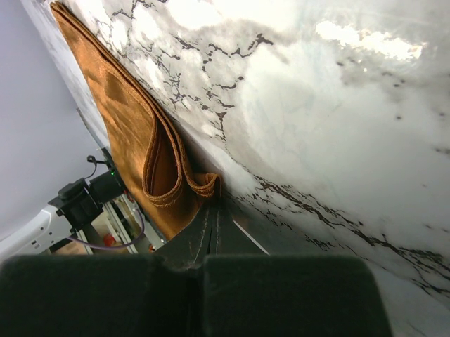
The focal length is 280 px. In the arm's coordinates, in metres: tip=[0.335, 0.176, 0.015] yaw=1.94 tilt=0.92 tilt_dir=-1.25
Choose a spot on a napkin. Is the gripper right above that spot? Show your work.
Napkin: at (133, 119)
Going straight down, the gripper lands at: (220, 203)
Error right in the picture ≈ -0.097 m
Error up in the picture ≈ 0.002 m
Picture right, in the arm's axes = (cos(yaw), sin(yaw)) = (cos(1.94), sin(1.94)) = (-0.361, 0.933)
Picture up, in the arm's axes = (-sin(yaw), cos(yaw)) = (-0.933, -0.361)
Move = error right × picture right + error up × picture up = -0.097 × (-0.361, 0.933) + 0.002 × (-0.933, -0.361) = (0.033, -0.091) m
New position = tip + move = (0.335, 0.176) + (0.033, -0.091) = (0.368, 0.085) m
Length of the move = √(0.033² + (-0.091)²) = 0.097 m
Lined up (within 0.02 m)? 0.097 ≥ 0.02, so no
